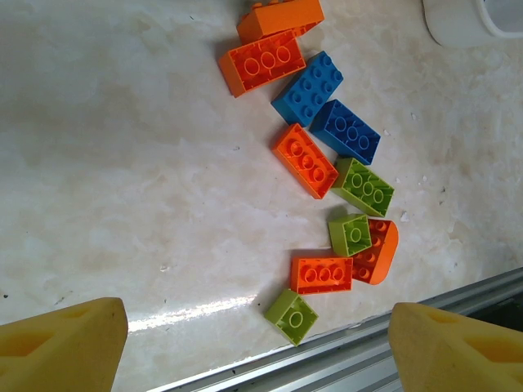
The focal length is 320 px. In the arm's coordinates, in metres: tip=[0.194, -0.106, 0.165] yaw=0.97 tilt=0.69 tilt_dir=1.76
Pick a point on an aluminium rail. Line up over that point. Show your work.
Aluminium rail: pixel (368, 351)
Spot straight below the gripper: (148, 249)
Error right in the image ≈ 0.226 m
Error up in the image ≈ -0.124 m
Image right, in the arm's axes = (cos(yaw), sin(yaw)) = (cos(0.97), sin(0.97)) = (0.565, 0.825)
Image up, in the arm's axes = (-sin(yaw), cos(yaw)) = (-0.825, 0.565)
Move = error right × image right + error up × image up = 0.226 × (0.565, 0.825) + (-0.124) × (-0.825, 0.565) = (0.230, 0.116) m
Target = tip + move = (0.194, -0.106) + (0.230, 0.116) = (0.424, 0.010) m
Length of the move = √(0.230² + 0.116²) = 0.258 m
Lined up already (within 0.02 m)? 0.258 ≥ 0.02, so no
